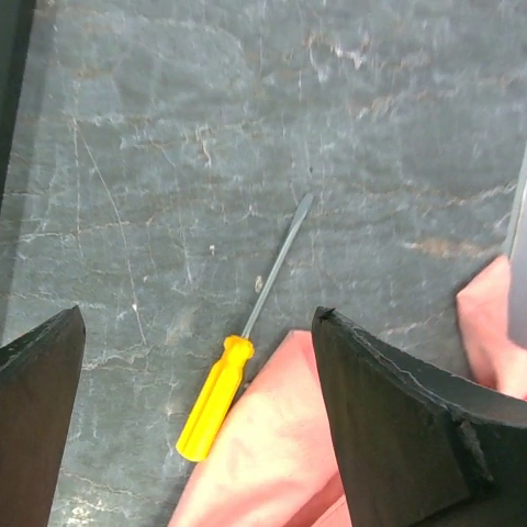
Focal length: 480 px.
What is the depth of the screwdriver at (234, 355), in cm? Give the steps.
Physical size ≈ 16.0 cm
Opposite edges: (187, 458), (309, 194)
Apparent size = √((309 - 187)² + (458 - 194)²) = 291 px
Depth = focal length × physical size / apparent size = 480 × 16.0 / 291 = 26.4 cm
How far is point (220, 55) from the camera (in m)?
0.270
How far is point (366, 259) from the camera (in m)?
0.282
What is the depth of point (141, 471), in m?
0.256
